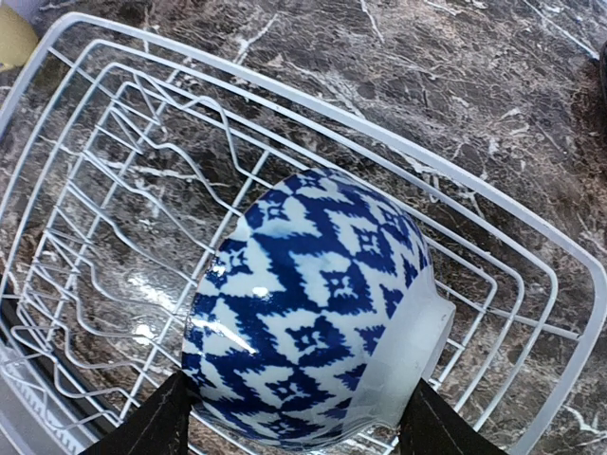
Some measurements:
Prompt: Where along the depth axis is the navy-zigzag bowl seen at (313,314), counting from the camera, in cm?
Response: 7.9cm

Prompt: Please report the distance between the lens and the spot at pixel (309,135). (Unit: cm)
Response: 25.0cm

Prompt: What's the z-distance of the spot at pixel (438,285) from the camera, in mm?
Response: 222mm

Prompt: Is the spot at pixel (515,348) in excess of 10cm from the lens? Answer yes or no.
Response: yes

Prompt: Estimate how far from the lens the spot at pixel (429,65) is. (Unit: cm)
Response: 24.1cm

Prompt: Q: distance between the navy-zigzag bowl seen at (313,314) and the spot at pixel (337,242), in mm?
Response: 20mm

